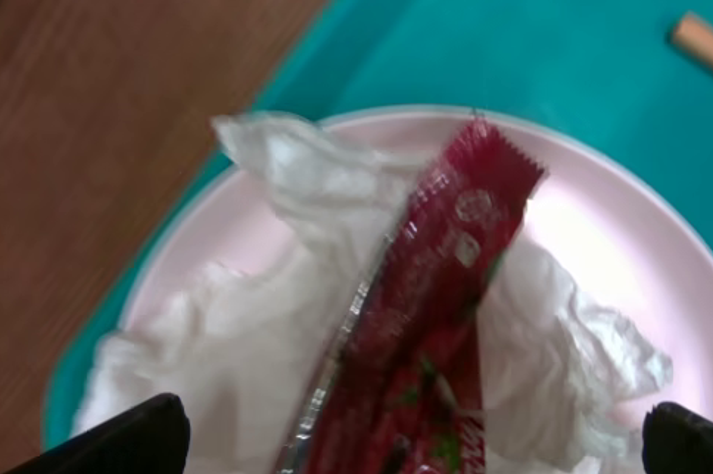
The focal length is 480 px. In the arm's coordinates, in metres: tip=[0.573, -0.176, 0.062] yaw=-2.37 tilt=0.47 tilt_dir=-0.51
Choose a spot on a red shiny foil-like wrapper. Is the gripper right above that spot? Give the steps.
Red shiny foil-like wrapper: at (405, 421)
Where the gripper would land: (426, 396)
Error right in the picture ~ -0.005 m
Error up in the picture ~ -0.005 m
Picture right, in the arm's axes = (cos(yaw), sin(yaw)) = (cos(-2.37), sin(-2.37)) = (-0.717, -0.697)
Picture up, in the arm's axes = (-sin(yaw), cos(yaw)) = (0.697, -0.717)
Move = error right * picture right + error up * picture up = -0.005 * (-0.717, -0.697) + (-0.005) * (0.697, -0.717) = (0.000, 0.007) m
Target = tip + move = (0.573, -0.176) + (0.000, 0.007) = (0.573, -0.169) m
Length of the move = sqrt(0.000**2 + 0.007**2) = 0.007 m
Lined up (within 0.02 m)? 0.007 < 0.02, so yes
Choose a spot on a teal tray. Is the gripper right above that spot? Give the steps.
Teal tray: at (550, 53)
Where the gripper would land: (426, 396)
Error right in the picture ~ 0.033 m
Error up in the picture ~ 0.096 m
Picture right, in the arm's axes = (cos(yaw), sin(yaw)) = (cos(-2.37), sin(-2.37)) = (-0.717, -0.697)
Picture up, in the arm's axes = (-sin(yaw), cos(yaw)) = (0.697, -0.717)
Move = error right * picture right + error up * picture up = 0.033 * (-0.717, -0.697) + 0.096 * (0.697, -0.717) = (0.043, -0.092) m
Target = tip + move = (0.573, -0.176) + (0.043, -0.092) = (0.616, -0.268) m
Length of the move = sqrt(0.043**2 + (-0.092)**2) = 0.102 m
Lined up (within 0.02 m)? 0.102 >= 0.02, so no
